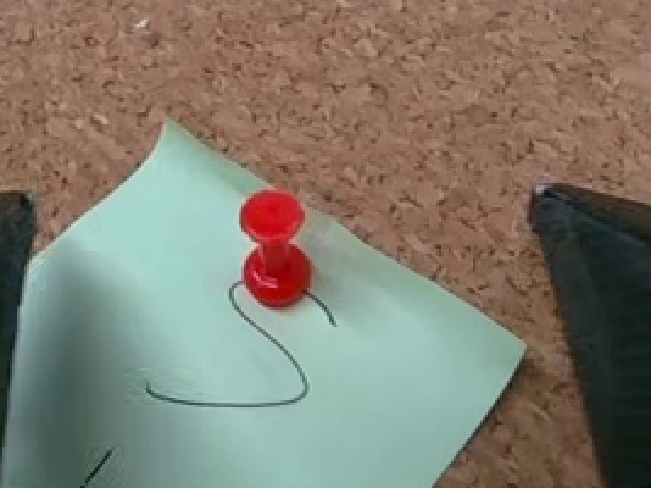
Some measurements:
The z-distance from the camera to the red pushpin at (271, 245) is 10.2 centimeters.
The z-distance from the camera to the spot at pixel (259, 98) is 12.4 centimeters.
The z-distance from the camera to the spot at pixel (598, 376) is 9.7 centimeters.
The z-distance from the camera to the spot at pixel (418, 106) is 12.2 centimeters.
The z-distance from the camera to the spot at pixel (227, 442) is 9.9 centimeters.
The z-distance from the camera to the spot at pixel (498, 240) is 11.2 centimeters.
